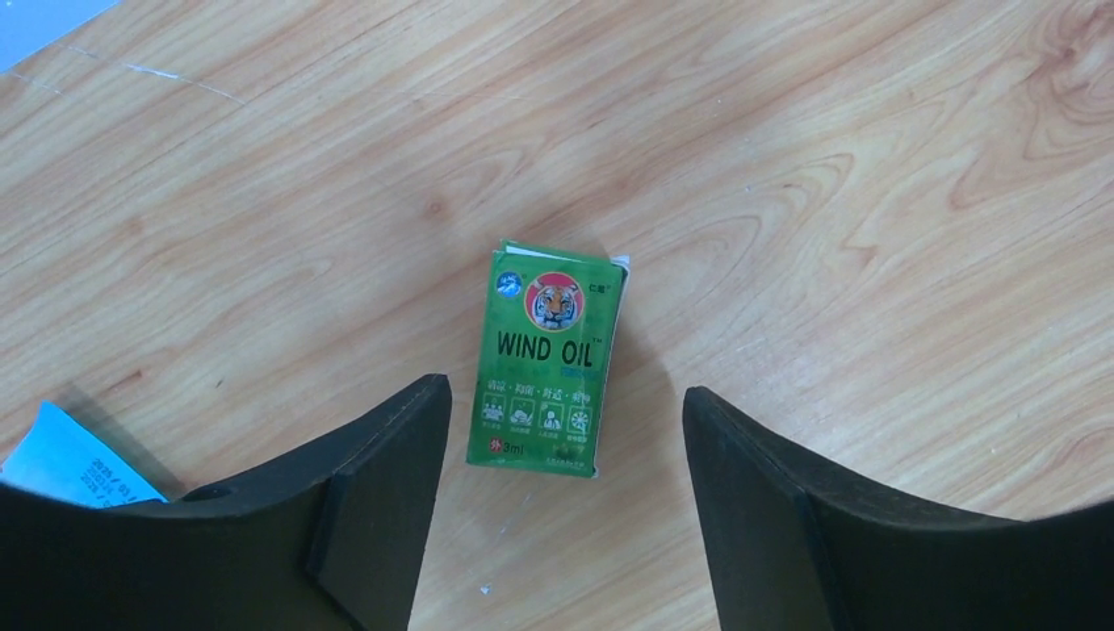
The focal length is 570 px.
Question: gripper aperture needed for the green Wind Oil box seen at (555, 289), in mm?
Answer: 33mm

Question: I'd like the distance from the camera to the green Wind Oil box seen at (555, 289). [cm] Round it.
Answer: Somewhere near 15cm.

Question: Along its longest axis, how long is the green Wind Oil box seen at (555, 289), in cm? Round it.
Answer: Around 6cm, longest side.

